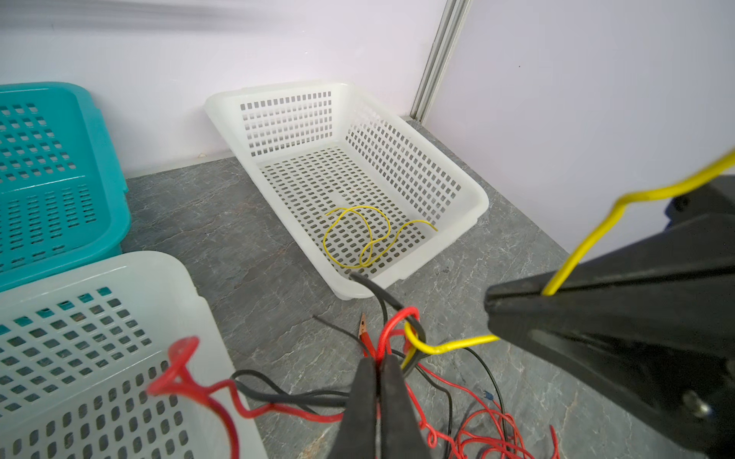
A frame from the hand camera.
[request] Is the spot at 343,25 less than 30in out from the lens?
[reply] Yes.
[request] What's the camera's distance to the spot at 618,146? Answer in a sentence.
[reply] It's about 17.2in away.
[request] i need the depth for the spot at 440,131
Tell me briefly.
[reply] Somewhere near 27.3in.
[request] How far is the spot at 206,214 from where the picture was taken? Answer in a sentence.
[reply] It's about 14.3in away.
